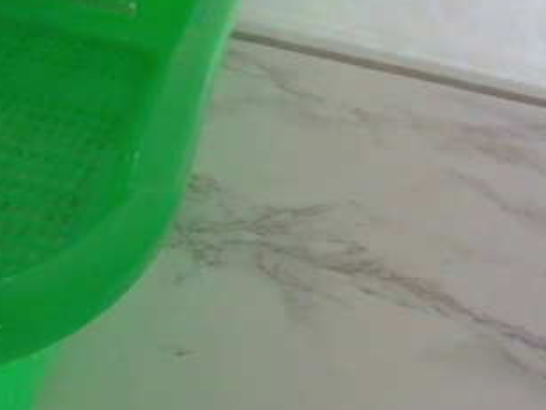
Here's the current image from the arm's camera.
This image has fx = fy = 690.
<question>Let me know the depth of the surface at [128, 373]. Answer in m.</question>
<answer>0.227</answer>
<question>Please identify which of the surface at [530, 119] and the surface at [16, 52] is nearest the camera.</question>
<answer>surface at [16, 52]</answer>
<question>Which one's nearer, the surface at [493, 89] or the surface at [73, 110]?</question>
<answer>surface at [73, 110]</answer>
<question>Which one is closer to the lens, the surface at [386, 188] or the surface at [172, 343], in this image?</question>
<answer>surface at [172, 343]</answer>
